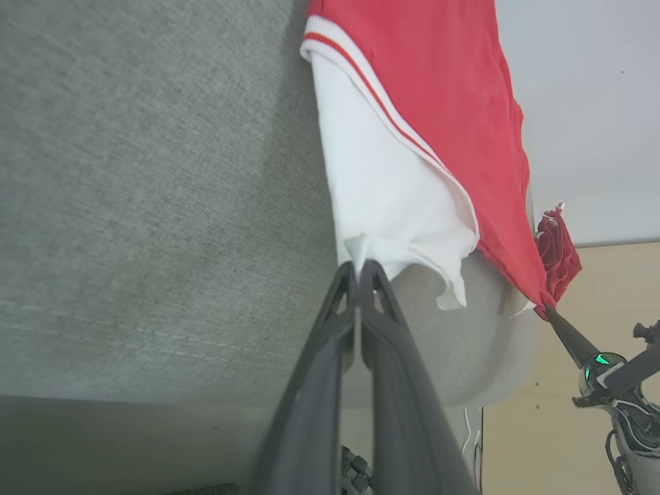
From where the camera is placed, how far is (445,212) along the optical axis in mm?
181

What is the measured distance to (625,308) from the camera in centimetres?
93.5

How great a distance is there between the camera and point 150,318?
96 mm

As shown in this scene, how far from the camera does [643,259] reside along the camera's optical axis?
0.957 meters

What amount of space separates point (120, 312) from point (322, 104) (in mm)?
92

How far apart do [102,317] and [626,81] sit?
912 mm

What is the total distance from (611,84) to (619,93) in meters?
0.034

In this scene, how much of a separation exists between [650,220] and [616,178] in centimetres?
29.4

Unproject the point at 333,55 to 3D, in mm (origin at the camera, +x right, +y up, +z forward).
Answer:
(2, 69, 122)

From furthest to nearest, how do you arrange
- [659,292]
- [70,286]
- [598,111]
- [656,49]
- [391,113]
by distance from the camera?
1. [659,292]
2. [598,111]
3. [656,49]
4. [391,113]
5. [70,286]

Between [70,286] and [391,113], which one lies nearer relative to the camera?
[70,286]

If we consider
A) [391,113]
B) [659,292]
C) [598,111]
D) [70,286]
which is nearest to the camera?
[70,286]

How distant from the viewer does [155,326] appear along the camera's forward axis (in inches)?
3.86

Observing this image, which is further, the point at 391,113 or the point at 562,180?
the point at 562,180

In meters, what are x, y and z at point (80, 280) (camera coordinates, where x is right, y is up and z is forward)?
(-0.061, -0.008, 0.083)

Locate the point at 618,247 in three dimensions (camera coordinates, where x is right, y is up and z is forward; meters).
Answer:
(0.970, 0.001, 1.024)

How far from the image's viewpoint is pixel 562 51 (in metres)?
0.591

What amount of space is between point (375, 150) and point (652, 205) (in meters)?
1.231

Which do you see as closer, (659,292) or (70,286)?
(70,286)

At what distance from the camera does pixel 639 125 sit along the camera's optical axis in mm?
694

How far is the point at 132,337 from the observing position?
0.313ft

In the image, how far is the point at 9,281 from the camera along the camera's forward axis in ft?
0.247

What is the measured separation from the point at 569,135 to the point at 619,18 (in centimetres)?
28.3
